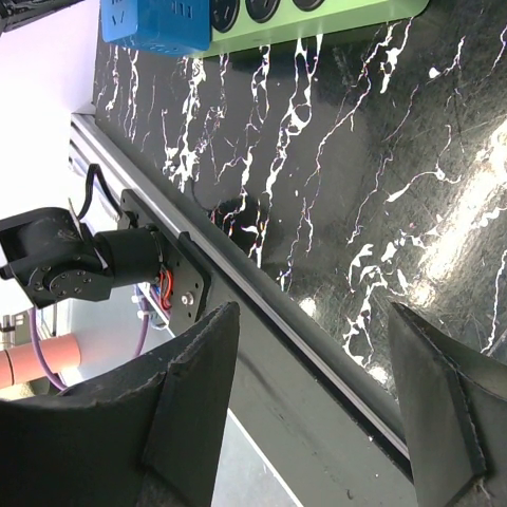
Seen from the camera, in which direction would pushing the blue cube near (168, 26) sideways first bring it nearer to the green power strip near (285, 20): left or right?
Right
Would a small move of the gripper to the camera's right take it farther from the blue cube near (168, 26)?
Yes
